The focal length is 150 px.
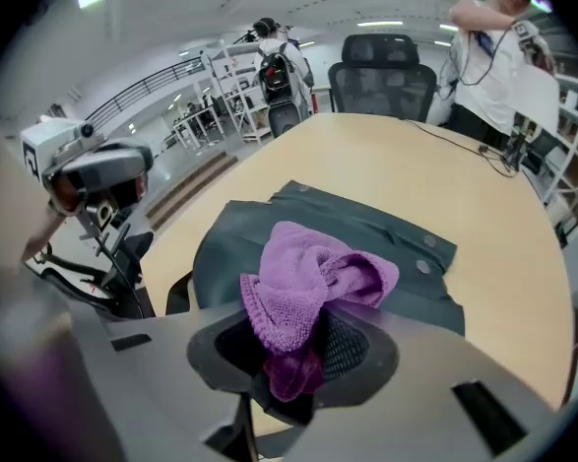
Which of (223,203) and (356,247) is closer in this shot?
(356,247)

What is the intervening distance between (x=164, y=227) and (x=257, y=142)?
2284 mm

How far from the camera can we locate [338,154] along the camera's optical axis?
1.165 feet

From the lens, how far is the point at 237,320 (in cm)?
6.9

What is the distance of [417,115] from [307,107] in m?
1.146

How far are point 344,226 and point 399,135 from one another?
44.6 centimetres

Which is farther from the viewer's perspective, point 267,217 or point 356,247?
point 267,217

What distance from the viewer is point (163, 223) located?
2.031 metres

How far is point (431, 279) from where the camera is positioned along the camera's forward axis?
0.128 m

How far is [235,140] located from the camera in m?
3.043

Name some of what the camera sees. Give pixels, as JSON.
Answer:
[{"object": "cloth", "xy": [314, 273]}]

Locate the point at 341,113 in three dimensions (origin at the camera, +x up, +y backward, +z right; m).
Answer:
(0.586, -0.602, 0.254)

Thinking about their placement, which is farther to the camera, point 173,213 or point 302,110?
point 173,213

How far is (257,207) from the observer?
24.6 centimetres

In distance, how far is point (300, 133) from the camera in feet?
1.678

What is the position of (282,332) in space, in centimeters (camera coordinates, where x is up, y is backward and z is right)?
(-5.1, -6.7, -0.4)

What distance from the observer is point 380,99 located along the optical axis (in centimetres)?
49.3

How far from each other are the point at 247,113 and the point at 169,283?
123.99 inches
